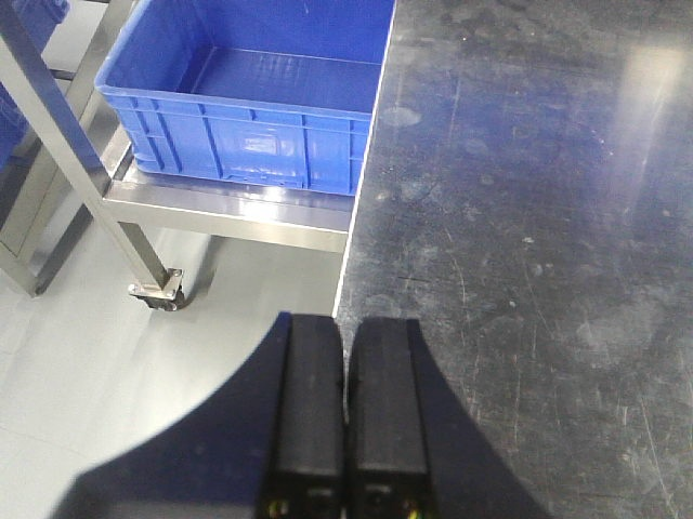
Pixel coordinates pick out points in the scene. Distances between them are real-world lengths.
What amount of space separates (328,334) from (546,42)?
1.136 ft

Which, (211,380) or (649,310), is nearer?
(649,310)

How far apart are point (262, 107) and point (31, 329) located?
0.830m

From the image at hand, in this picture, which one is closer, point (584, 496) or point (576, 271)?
point (584, 496)

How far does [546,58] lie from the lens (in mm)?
372

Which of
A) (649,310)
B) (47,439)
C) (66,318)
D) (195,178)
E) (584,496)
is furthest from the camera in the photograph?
(66,318)

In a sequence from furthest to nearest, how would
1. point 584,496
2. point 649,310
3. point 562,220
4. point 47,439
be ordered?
point 47,439
point 562,220
point 649,310
point 584,496

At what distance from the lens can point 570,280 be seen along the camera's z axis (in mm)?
277

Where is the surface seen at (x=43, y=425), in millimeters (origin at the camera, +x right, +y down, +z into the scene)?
(-564, 373, 1048)

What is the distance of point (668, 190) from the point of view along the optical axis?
30.8 cm

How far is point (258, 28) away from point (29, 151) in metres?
0.584

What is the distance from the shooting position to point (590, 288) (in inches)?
10.81

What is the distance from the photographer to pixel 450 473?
0.075 meters

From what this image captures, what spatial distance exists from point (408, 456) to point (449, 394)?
0.017 metres

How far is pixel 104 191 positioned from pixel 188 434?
31.38 inches

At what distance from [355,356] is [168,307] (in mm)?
1109

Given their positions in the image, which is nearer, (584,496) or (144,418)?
(584,496)

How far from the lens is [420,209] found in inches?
11.89

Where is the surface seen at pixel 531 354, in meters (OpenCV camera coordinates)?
(0.094, 0.057, 0.256)

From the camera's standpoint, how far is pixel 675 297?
0.892 feet

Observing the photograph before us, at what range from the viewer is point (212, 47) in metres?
1.009

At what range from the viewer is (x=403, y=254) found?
28.6 centimetres

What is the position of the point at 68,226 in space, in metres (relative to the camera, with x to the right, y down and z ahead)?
(-0.651, -0.019, 1.324)
